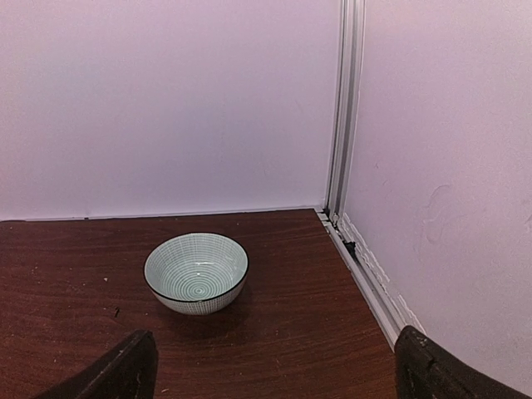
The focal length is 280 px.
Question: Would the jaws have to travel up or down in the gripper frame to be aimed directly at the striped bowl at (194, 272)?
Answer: Down

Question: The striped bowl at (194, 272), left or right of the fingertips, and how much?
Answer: Left 89 mm

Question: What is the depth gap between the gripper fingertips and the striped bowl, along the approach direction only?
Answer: Around 188 mm

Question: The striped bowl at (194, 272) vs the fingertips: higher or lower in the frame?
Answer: Higher

